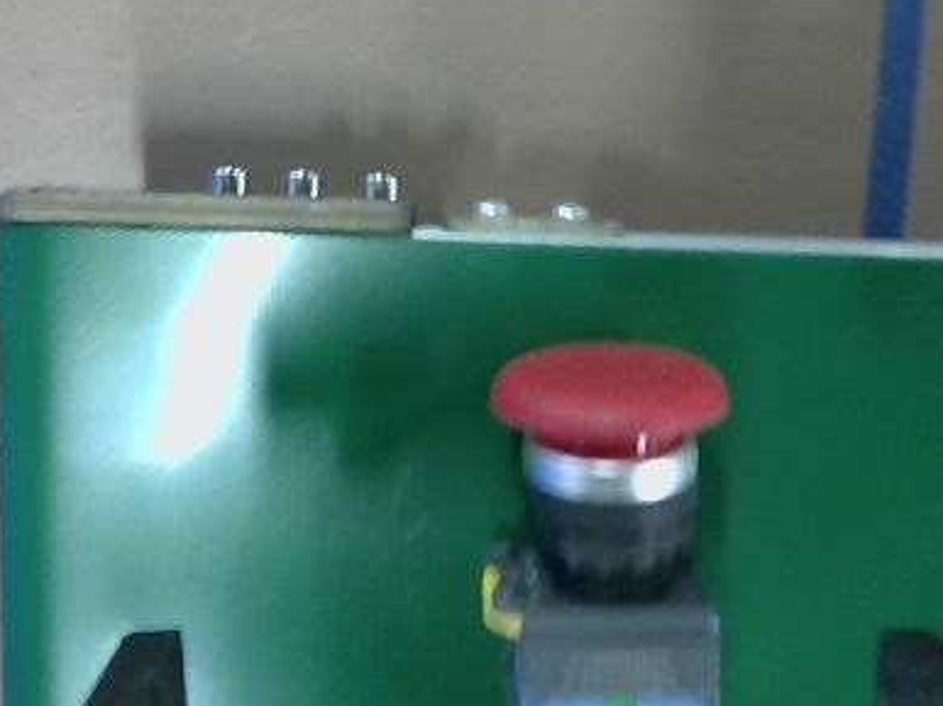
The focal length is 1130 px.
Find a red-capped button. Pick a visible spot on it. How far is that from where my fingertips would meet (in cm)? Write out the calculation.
Where the fingertips would meet: pixel (541, 652), depth ≈ 16.0 cm
Red-capped button: pixel (585, 399), depth ≈ 20.4 cm
Forward = object depth − fingertip depth = 20.4 − 16.0 = 4.4 cm
Right of the fingertips ≈ 1.1 cm
Down from the fingertips ≈ -3.0 cm
Total distance = √(forward² + right² + down²) = √(4.4² + 1.1² + (-3.0)²) = 5.4 cm
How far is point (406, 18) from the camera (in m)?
0.273
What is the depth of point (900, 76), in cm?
27.3
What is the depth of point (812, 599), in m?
0.218
